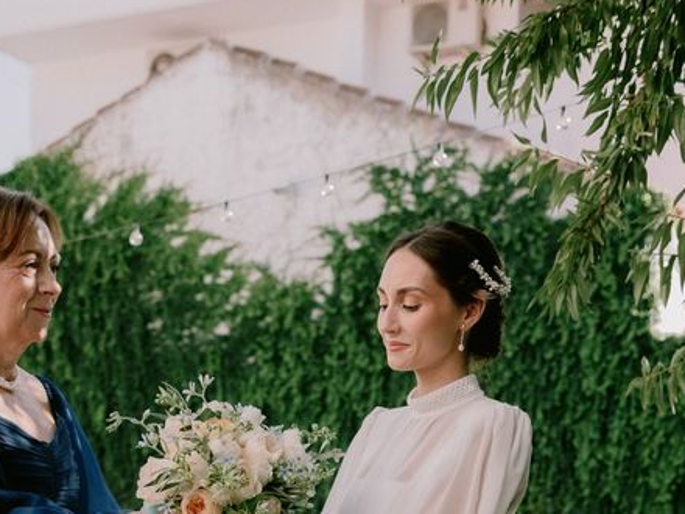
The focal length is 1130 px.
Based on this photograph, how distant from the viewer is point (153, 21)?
38.4ft

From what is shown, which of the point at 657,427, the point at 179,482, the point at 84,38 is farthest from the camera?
the point at 84,38

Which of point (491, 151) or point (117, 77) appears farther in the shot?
point (117, 77)

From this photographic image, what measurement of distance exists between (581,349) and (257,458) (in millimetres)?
5710

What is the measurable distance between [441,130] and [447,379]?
251 inches

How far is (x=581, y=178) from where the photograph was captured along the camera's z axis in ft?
8.58

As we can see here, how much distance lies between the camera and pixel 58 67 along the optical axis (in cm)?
1292

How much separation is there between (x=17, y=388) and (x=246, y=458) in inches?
26.7

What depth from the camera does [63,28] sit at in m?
12.0

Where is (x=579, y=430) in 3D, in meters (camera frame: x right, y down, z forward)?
(1.57, 1.15, 7.58)

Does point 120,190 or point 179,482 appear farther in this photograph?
point 120,190

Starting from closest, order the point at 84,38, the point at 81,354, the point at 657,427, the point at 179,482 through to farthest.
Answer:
the point at 179,482 < the point at 657,427 < the point at 81,354 < the point at 84,38

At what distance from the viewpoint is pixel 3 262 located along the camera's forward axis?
2.33m

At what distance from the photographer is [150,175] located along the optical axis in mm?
9387

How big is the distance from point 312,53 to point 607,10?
9.32 meters

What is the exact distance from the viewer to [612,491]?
7.47 m

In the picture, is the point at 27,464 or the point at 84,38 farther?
the point at 84,38

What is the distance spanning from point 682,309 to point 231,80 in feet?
13.3

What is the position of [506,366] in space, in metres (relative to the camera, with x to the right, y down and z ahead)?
(1.11, 0.74, 7.71)

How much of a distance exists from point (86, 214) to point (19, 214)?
7037mm

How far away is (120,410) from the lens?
29.2 feet

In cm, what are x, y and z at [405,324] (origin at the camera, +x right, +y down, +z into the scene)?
(13, 14, 228)

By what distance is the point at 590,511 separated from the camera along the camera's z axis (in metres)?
7.54
